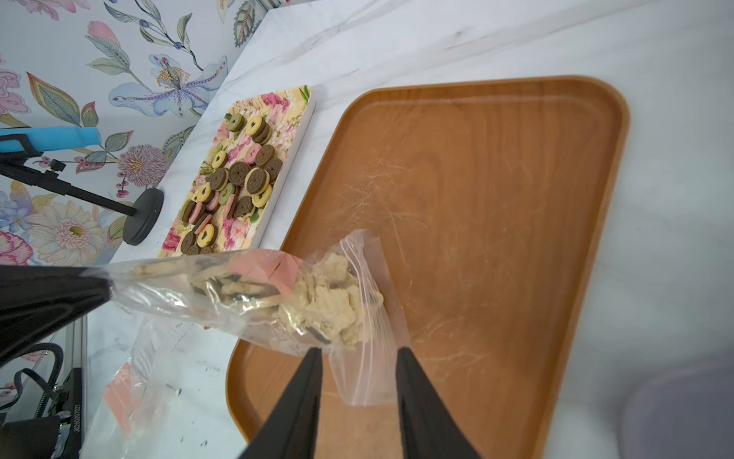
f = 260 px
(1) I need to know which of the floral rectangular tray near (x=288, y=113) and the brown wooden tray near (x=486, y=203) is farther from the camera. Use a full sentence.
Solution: In this photo, of the floral rectangular tray near (x=288, y=113) and the brown wooden tray near (x=486, y=203), the more distant one is the floral rectangular tray.
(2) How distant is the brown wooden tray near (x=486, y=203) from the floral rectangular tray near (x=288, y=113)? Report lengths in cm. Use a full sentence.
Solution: The estimated distance from the brown wooden tray near (x=486, y=203) to the floral rectangular tray near (x=288, y=113) is 29.2 centimeters.
